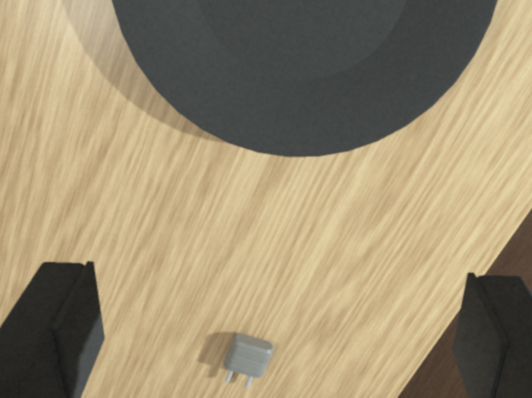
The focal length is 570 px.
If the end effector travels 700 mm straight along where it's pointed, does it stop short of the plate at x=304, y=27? no
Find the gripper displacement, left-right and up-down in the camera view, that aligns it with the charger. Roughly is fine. 26 mm to the left and 294 mm down
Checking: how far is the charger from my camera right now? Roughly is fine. 505 mm
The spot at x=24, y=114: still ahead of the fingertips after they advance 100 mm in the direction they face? yes
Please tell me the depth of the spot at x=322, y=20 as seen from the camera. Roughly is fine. 394 mm
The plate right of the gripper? yes
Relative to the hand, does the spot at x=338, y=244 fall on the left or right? right
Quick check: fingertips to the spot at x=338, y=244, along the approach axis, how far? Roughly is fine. 304 mm
